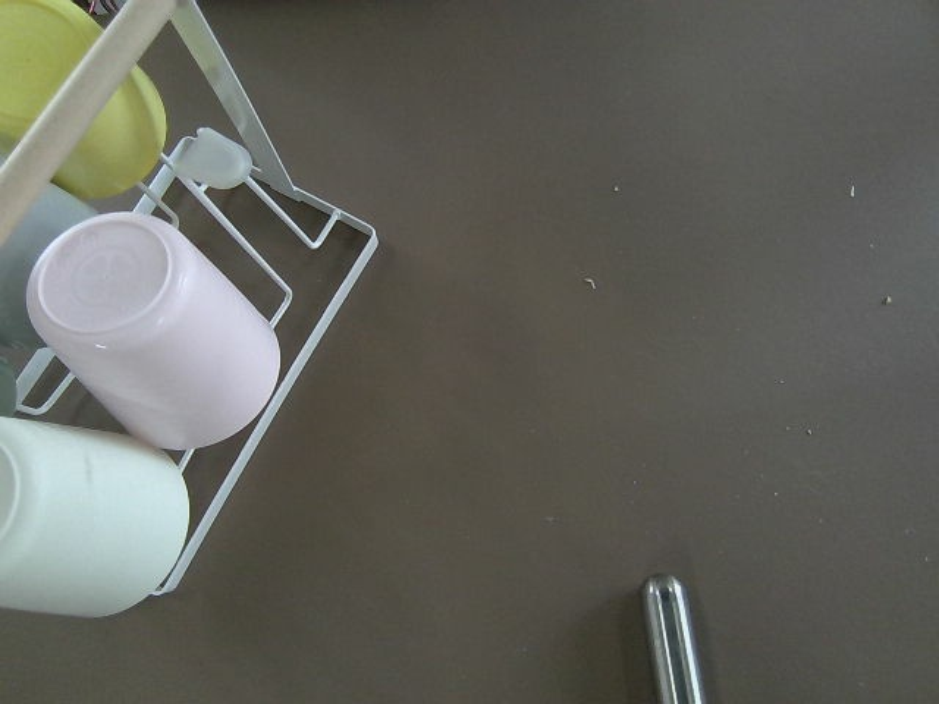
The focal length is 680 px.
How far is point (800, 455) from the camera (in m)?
0.38
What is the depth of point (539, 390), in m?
0.39
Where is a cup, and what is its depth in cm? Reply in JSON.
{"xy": [93, 502], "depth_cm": 23.7}
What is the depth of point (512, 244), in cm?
40.9
